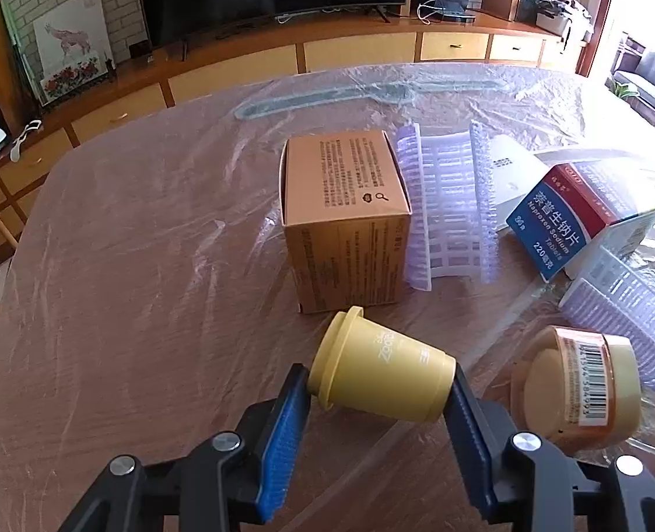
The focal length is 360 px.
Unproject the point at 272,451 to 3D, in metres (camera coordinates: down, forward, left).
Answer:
(0.042, 0.074, 0.014)

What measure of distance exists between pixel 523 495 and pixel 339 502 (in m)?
0.079

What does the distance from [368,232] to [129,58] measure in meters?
2.026

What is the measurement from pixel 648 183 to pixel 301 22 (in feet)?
5.683

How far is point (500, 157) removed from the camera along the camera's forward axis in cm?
19.0

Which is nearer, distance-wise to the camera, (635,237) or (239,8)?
(635,237)

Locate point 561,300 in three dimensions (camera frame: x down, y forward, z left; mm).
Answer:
(16, 146, -113)

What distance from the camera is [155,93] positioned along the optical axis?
123.5 centimetres

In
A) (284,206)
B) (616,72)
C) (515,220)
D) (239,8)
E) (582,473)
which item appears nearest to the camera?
(582,473)

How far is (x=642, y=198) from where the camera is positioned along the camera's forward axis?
14.1 centimetres

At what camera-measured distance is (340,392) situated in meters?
0.102

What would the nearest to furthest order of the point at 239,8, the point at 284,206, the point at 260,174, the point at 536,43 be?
the point at 284,206 < the point at 260,174 < the point at 239,8 < the point at 536,43

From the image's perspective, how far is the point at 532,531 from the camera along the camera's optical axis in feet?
0.137

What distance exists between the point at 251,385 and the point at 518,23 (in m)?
2.538

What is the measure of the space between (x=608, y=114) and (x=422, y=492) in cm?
43.5

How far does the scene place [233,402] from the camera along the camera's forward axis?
0.139 m

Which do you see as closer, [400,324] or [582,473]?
[582,473]

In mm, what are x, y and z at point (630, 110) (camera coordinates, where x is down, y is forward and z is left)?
(-221, 315, -390)

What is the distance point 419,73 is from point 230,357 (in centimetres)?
32.9

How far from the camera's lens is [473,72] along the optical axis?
33.5cm

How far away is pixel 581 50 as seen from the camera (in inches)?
66.07

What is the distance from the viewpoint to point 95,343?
0.525ft

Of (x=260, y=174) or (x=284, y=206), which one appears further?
(x=260, y=174)
